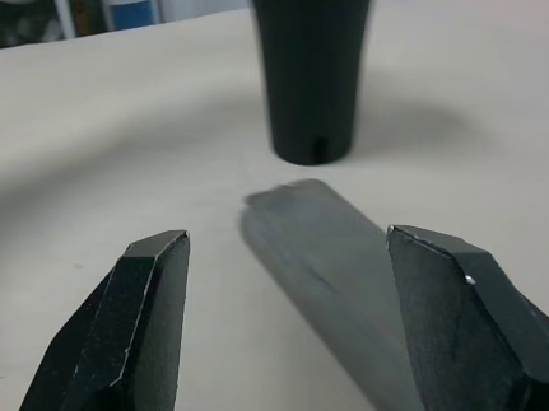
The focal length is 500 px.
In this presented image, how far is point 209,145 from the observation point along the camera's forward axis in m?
0.365

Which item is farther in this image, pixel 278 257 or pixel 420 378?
pixel 278 257

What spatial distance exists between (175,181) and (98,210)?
53mm

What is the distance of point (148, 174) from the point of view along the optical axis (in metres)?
0.335

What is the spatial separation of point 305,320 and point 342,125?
0.142m

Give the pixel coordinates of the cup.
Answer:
(313, 54)

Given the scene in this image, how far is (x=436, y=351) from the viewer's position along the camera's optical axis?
0.082 metres

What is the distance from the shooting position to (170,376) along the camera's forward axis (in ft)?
0.257

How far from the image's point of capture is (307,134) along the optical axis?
1.061ft

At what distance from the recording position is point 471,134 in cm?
36.2

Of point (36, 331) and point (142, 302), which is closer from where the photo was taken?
point (142, 302)

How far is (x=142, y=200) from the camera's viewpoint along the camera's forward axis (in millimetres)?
310

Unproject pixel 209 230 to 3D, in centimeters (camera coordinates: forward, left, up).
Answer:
(28.3, 3.7, -1.5)

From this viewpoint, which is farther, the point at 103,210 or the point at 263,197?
the point at 103,210

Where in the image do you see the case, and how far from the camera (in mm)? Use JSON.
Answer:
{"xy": [326, 258], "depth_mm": 216}

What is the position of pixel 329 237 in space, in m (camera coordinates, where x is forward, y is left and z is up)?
(0.228, -0.024, -0.014)

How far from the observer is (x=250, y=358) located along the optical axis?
0.695 ft

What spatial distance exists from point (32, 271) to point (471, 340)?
24.6 centimetres

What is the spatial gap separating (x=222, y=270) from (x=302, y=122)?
0.115 m
